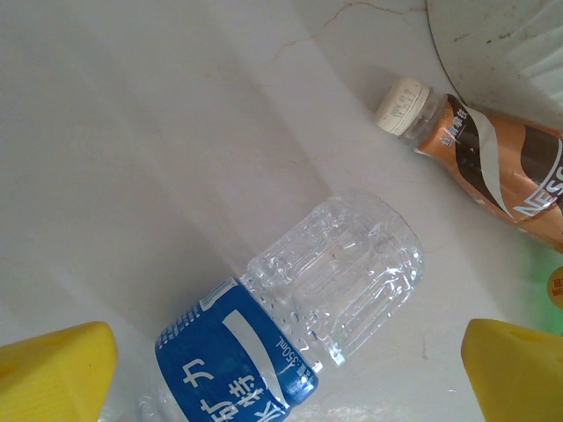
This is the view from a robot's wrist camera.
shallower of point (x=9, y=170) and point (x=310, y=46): point (x=9, y=170)
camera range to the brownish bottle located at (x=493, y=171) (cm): 19
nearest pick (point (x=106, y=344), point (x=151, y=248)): point (x=106, y=344)
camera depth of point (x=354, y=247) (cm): 21
